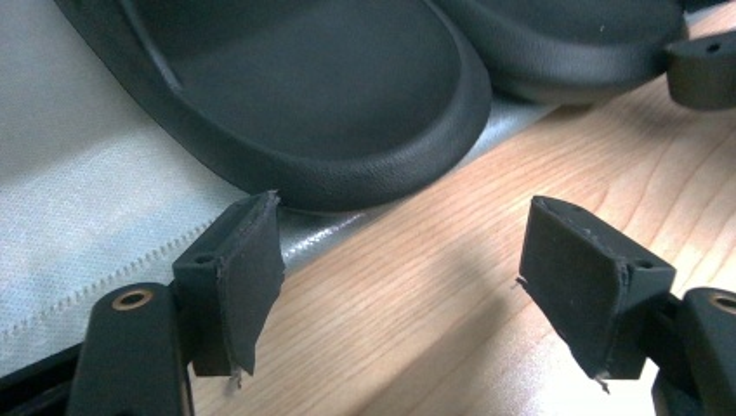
Q: Range to the grey mat at pixel (78, 200)? Round it.
A: Roughly 0.12 meters
Q: At what distance from the camera does point (665, 330) appear? Round it.
A: Roughly 0.06 meters
Q: Give the depth of point (474, 304) relative to the camera. Round it.
A: Roughly 0.11 meters
Q: Let me know the depth of point (155, 165). Round it.
A: Roughly 0.13 meters
Q: Range to point (47, 245)? Round it.
A: Roughly 0.11 meters
Q: Compare the depth of point (703, 101) and point (657, 337). Which is farther?
A: Point (703, 101)
